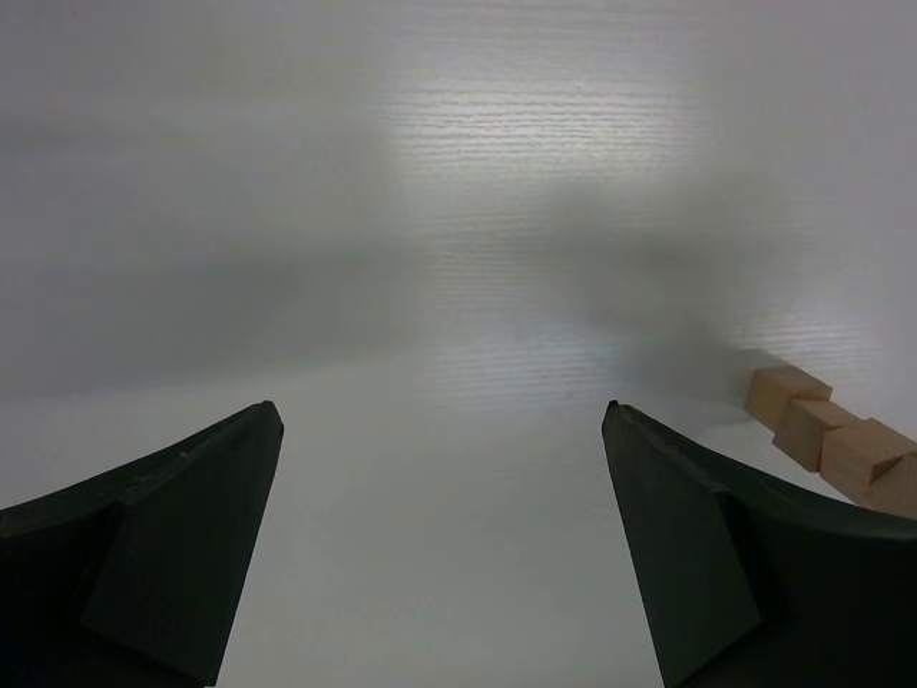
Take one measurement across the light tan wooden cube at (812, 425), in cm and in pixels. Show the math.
Real size ~ 3.8 cm
Opposite edges: (789, 456), (831, 402)
Size in pixels = sqrt((831 - 789)**2 + (456 - 402)**2) = 68 px
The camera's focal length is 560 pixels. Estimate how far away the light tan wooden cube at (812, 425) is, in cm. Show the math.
Distance = focal length * real size / size in pixels = 560 * 3.8 / 68 = 31.3 cm
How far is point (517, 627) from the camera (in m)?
0.379
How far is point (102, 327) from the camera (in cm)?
24.0
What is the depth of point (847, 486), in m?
0.279
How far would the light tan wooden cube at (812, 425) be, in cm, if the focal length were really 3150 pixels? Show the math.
Distance = focal length * real size / size in pixels = 3150 * 3.8 / 68 = 176.0 cm
